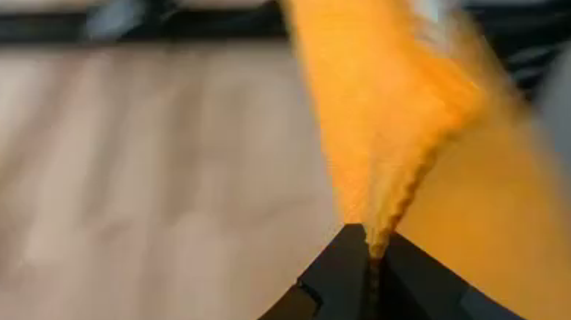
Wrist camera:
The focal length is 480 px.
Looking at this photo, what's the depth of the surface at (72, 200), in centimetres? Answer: 49.8
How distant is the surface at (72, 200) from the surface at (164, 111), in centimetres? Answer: 14.9
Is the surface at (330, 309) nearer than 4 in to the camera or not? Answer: yes
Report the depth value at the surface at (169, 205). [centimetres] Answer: 49.4
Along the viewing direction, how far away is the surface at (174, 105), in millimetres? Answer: 589
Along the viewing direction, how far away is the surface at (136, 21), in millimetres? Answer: 635
